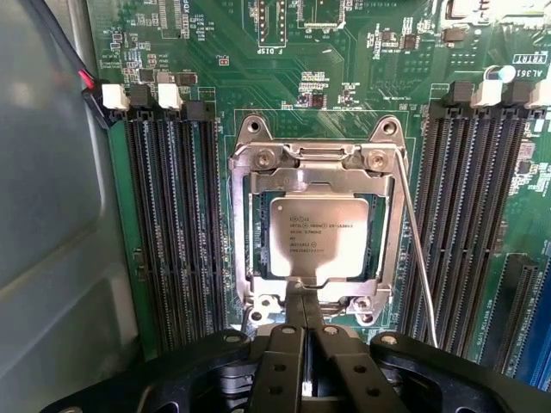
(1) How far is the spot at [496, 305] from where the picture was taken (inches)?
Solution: Approx. 6.6 inches
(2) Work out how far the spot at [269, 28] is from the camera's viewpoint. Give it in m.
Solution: Approx. 0.129 metres
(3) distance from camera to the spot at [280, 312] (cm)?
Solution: Approx. 16.6 centimetres
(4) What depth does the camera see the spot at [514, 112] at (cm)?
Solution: Approx. 12.3 centimetres
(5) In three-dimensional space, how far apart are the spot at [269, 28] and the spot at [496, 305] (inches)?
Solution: Approx. 6.6 inches
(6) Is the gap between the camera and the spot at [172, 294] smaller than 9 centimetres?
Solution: No
